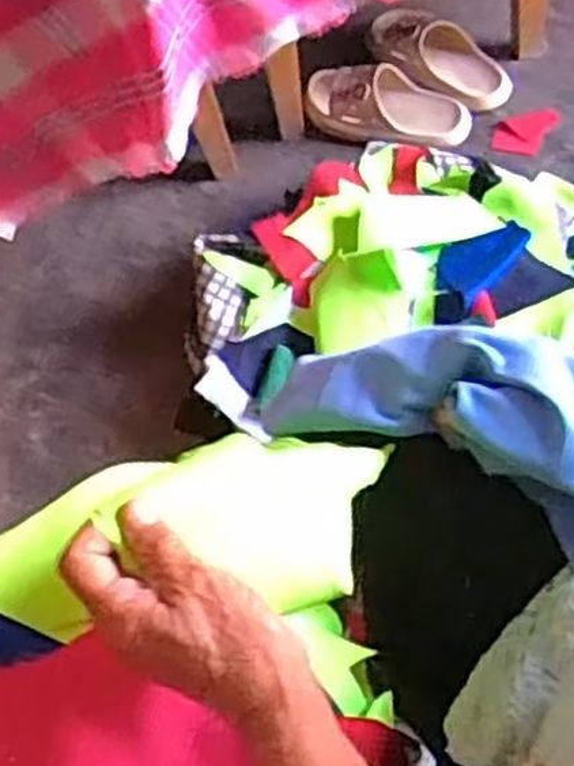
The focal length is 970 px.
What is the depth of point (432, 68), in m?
1.287
